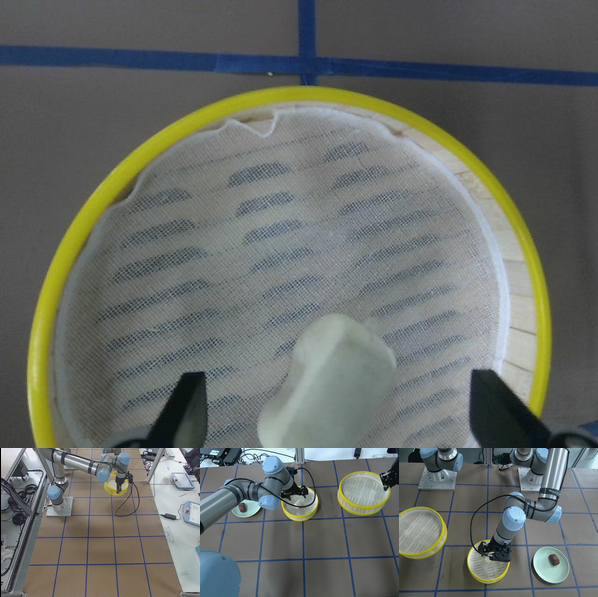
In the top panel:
gripper to the tray at (299, 93): go left or go right?
Answer: Left.
What advance is still needed to bring the fingertips level with the cream bun at (327, 372) in m?
Answer: 0.042 meters.
is it lined up with the cream bun at (327, 372) within 0.03 meters or not
Answer: Yes.
